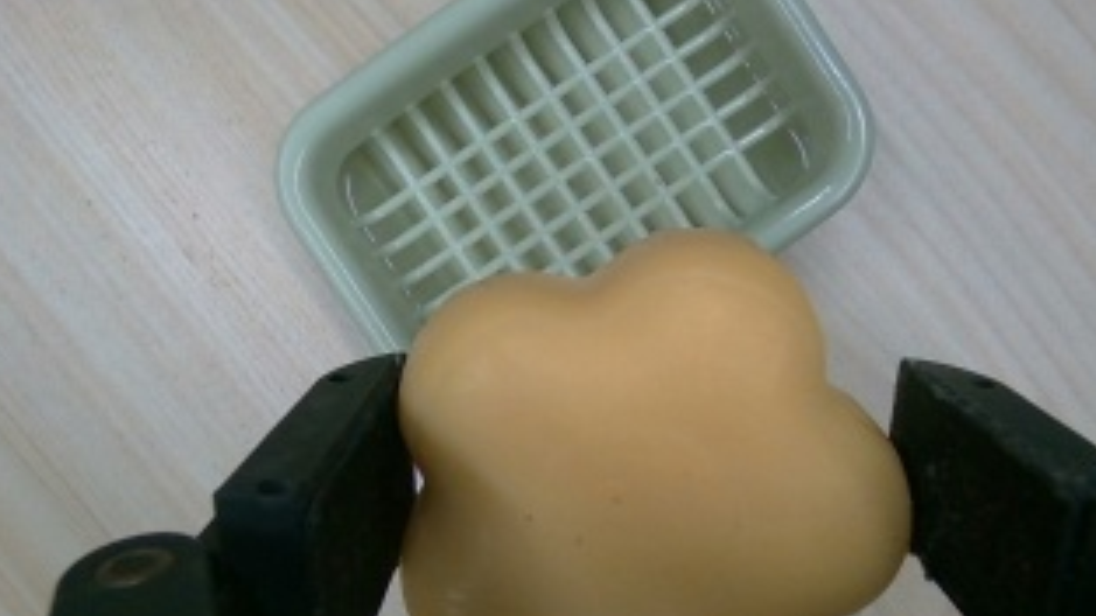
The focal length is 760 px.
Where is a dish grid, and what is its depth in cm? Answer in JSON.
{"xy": [586, 141], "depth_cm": 18.4}
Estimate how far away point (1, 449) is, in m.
0.205
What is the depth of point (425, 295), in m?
0.187
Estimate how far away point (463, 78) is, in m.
0.181
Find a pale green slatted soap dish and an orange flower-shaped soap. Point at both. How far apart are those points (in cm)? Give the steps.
Pale green slatted soap dish: at (618, 103), depth ~ 18.4 cm
Orange flower-shaped soap: at (660, 523), depth ~ 7.5 cm
Difference across the image ~ 7.8 cm
Depth difference = 18.4 - 7.5 = 10.9 cm
Distance = sqrt(difference across the image**2 + depth difference**2) = sqrt(7.8**2 + 10.9**2) = 13.4 cm
